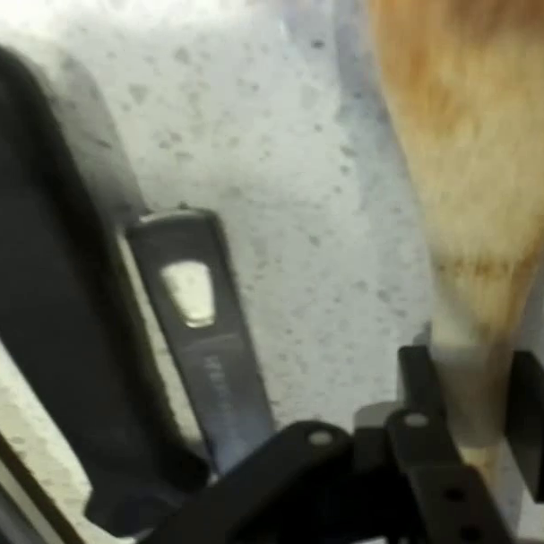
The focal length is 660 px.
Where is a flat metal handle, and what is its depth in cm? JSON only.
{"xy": [211, 358], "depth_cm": 17.0}
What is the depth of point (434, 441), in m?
0.12
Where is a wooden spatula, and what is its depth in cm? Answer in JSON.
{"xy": [501, 171], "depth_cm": 13.0}
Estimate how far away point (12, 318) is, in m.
0.15
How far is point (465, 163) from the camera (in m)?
0.13
